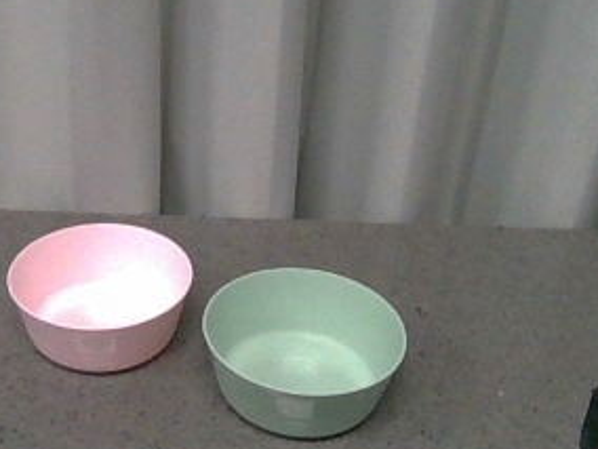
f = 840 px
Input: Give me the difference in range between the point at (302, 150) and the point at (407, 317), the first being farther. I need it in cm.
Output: 11.4
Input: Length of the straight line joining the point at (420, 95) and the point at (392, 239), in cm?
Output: 11.5
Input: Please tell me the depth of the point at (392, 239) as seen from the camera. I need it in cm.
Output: 69.8
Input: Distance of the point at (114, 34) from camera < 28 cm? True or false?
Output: false
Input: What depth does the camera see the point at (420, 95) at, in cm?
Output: 67.7
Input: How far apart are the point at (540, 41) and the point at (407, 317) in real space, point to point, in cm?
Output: 25.1
